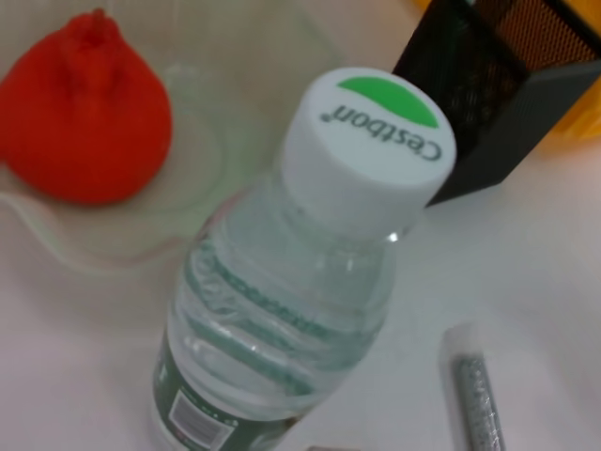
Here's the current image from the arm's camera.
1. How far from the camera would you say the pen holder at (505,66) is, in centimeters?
27
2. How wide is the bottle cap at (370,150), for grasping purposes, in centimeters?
3
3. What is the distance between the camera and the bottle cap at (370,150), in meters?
0.10
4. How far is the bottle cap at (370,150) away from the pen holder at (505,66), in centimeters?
20
